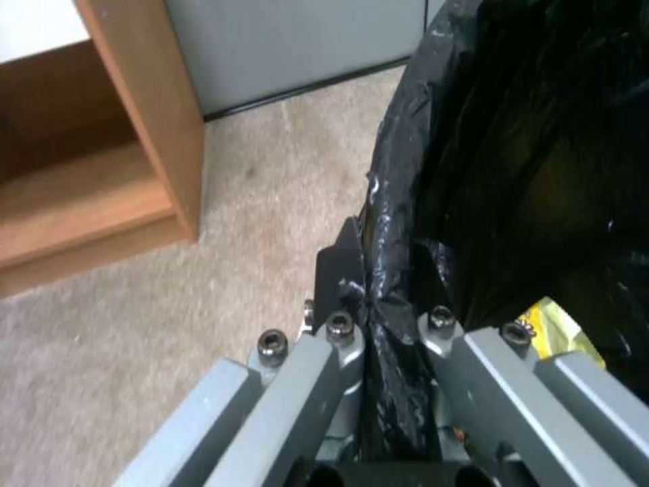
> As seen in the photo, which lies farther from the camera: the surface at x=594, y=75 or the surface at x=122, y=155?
The surface at x=122, y=155.
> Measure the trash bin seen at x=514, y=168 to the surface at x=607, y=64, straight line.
53 mm.
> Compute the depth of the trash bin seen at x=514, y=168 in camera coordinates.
185 mm.
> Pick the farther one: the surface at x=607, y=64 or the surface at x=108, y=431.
The surface at x=108, y=431.
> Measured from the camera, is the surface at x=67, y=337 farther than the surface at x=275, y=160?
No.
